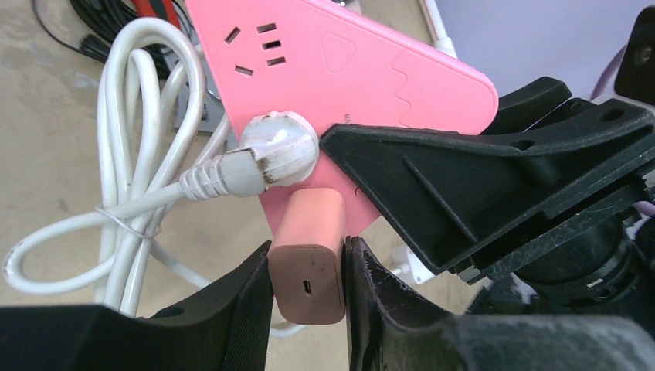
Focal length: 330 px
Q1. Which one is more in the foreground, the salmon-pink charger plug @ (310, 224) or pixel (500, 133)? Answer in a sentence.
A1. The salmon-pink charger plug @ (310, 224) sits closer.

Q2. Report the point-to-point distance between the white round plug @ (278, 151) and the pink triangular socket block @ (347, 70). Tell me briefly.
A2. Just about 0.042 m.

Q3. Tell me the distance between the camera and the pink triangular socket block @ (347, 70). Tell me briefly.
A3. Around 0.132 m.

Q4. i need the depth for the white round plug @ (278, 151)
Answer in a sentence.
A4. The white round plug @ (278, 151) sits about 0.130 m away.

